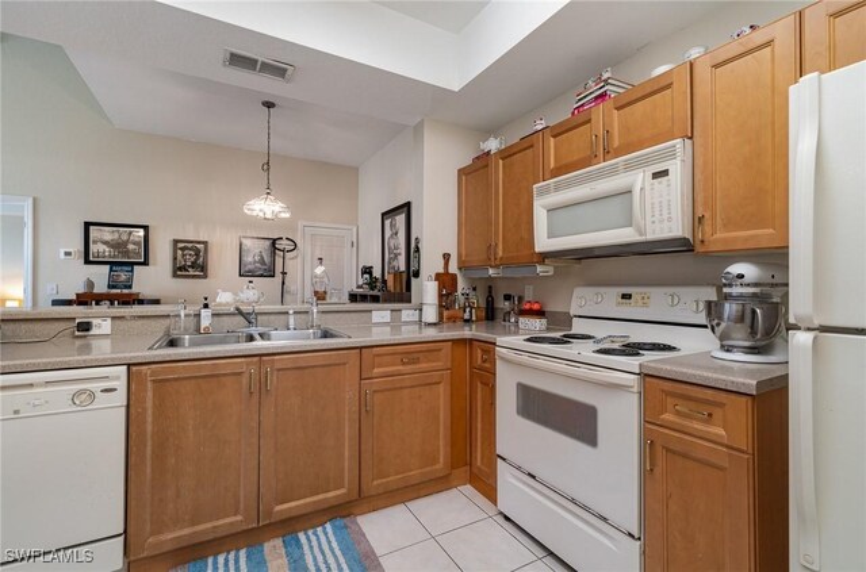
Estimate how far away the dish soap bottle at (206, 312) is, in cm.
206.2
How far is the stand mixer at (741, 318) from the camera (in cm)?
129.2
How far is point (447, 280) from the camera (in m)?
2.875
